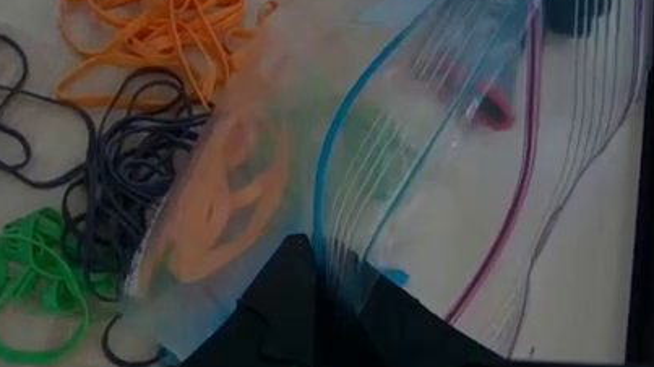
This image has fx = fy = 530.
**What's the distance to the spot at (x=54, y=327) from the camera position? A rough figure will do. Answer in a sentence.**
The spot at (x=54, y=327) lies at roughly 24 cm from the camera.

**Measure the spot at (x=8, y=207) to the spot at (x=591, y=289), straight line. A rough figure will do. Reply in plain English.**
Straight-line distance, the spot at (x=8, y=207) to the spot at (x=591, y=289): 40 cm.

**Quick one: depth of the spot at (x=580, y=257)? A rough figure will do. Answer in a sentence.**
The photo places the spot at (x=580, y=257) at a depth of 42 cm.

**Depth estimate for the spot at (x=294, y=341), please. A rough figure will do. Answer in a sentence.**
Looking through the camera, the spot at (x=294, y=341) is about 6 cm away.

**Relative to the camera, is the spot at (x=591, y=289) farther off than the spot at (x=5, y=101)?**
yes

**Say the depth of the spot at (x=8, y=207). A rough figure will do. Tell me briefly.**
The depth at the spot at (x=8, y=207) is 24 cm.

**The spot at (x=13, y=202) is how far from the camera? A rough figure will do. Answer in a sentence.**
The camera's distance to the spot at (x=13, y=202) comes out to 24 cm.

